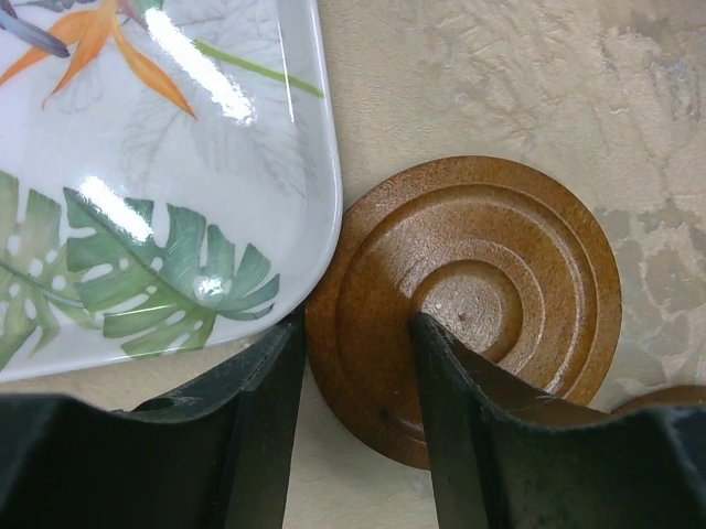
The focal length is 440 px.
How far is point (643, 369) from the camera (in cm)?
16.5
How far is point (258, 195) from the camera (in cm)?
13.9
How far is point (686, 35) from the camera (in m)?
0.15
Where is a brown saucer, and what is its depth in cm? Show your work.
Location: (474, 241)
Endpoints: (310, 362), (607, 241)
Size in the image = √((607 - 310)² + (362 - 241)²) = 321 px
Real size ≈ 11.1 cm
Depth = focal length × real size / size in the image = 440 × 11.1 / 321 = 15.2 cm
